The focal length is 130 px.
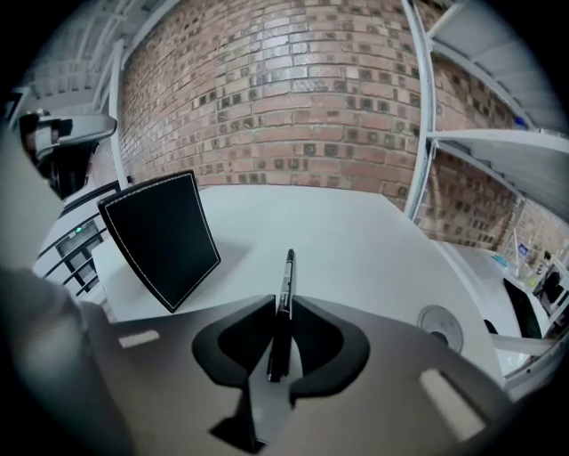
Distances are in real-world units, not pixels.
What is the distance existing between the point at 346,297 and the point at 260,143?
0.58 m

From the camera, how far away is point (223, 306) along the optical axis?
0.08 metres

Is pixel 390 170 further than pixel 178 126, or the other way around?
pixel 178 126

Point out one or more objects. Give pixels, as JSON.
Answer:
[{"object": "marker", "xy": [285, 289]}, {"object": "pen holder", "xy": [164, 236]}]

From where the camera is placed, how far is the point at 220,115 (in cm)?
46.4

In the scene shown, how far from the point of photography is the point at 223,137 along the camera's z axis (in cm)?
51.5

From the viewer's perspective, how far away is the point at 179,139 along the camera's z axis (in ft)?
1.87

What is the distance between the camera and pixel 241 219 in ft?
1.00

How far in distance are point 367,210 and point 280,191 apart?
0.29 meters

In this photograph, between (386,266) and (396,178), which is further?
(396,178)

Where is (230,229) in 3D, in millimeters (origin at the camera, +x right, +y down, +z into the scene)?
(-114, 4, 268)

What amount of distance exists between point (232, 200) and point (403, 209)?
668 mm

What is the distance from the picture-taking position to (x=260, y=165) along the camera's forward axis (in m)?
0.54

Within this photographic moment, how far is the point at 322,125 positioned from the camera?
0.40 m

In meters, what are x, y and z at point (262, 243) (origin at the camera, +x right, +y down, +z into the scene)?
(-0.039, 0.027, 0.225)

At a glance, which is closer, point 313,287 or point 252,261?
point 313,287

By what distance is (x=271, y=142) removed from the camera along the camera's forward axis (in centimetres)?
48.2

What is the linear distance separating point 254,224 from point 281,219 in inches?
2.37
